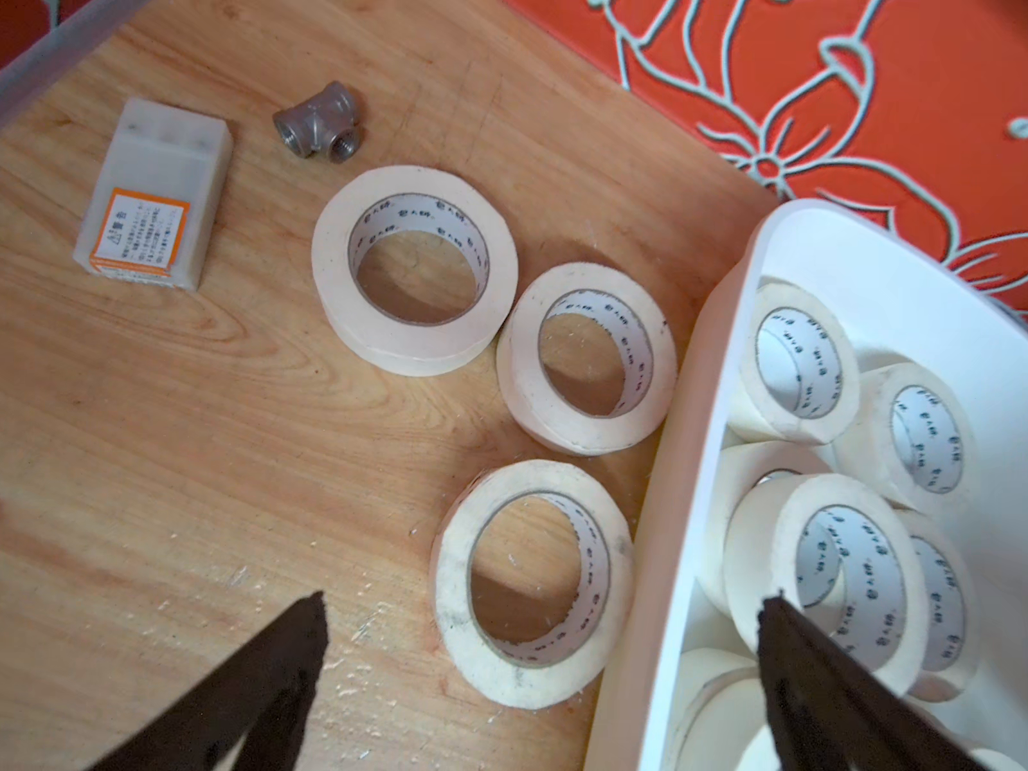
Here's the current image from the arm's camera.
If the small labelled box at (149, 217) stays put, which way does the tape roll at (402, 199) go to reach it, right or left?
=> left
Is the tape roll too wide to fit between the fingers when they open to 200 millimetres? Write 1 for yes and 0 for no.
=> 0
